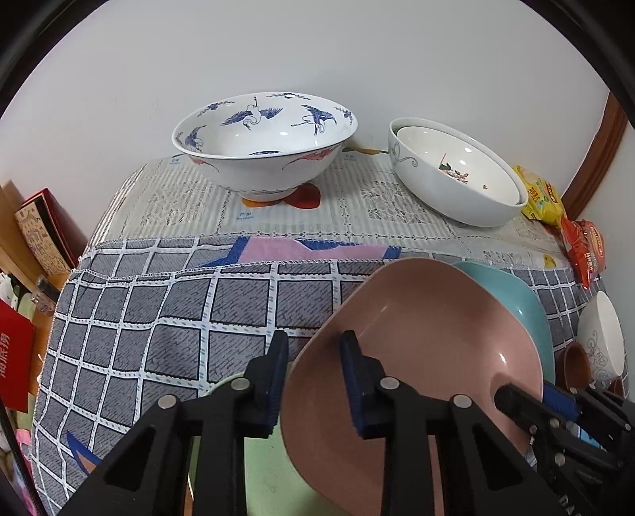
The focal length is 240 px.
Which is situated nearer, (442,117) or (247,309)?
(247,309)

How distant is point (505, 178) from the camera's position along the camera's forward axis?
9.41 inches

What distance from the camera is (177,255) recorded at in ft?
0.621

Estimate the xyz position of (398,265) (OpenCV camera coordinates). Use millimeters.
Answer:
(47, -6, 128)

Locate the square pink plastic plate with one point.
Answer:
(417, 345)

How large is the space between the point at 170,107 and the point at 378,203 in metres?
0.310

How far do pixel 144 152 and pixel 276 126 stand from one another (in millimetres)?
218

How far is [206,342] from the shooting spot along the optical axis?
142 millimetres

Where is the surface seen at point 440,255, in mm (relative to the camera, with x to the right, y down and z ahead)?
(115, -19, 200)

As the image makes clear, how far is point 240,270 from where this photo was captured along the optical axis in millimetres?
172

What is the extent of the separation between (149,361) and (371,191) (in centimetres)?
26.4

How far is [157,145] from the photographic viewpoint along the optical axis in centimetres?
27.4

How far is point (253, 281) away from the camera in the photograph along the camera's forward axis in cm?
16.7

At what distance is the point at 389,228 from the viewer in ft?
0.754

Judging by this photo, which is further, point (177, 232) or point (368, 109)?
point (368, 109)

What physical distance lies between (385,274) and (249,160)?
0.118m

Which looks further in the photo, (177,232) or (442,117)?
(442,117)

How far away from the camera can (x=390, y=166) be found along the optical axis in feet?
0.999

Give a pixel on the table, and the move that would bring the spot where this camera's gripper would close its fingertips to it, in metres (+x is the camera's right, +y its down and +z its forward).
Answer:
[159, 318], offset (-0.108, -0.005, 0.015)
